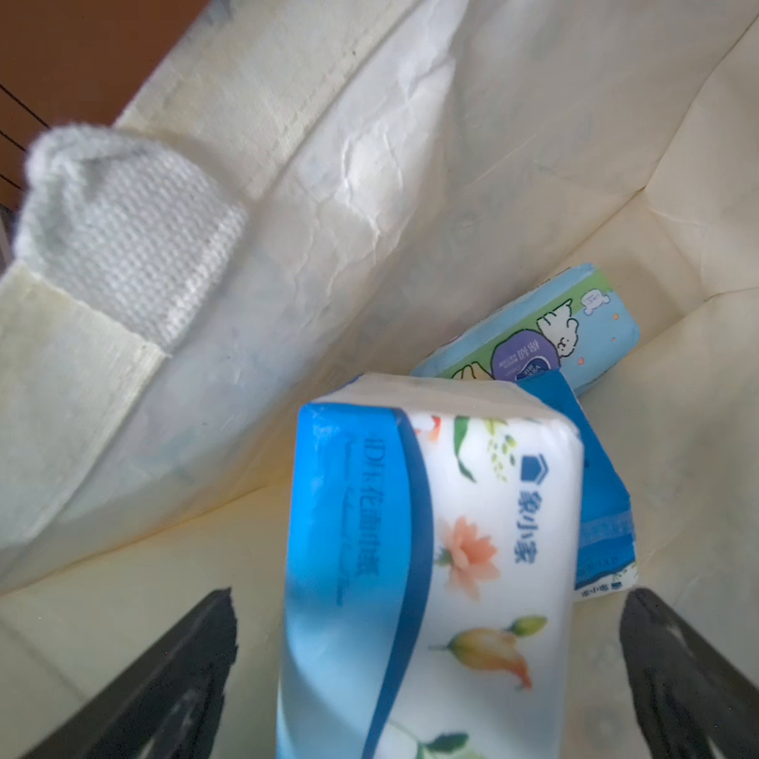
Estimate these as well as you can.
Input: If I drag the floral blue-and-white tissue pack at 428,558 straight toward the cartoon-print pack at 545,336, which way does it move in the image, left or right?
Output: right
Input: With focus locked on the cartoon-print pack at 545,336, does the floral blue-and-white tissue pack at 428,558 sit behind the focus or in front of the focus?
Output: in front of the focus
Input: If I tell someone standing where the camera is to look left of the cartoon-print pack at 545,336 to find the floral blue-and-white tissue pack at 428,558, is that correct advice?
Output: yes
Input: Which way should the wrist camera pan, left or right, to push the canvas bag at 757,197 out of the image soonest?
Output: left
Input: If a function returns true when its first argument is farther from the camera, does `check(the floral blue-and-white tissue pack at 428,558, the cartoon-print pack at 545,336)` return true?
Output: no
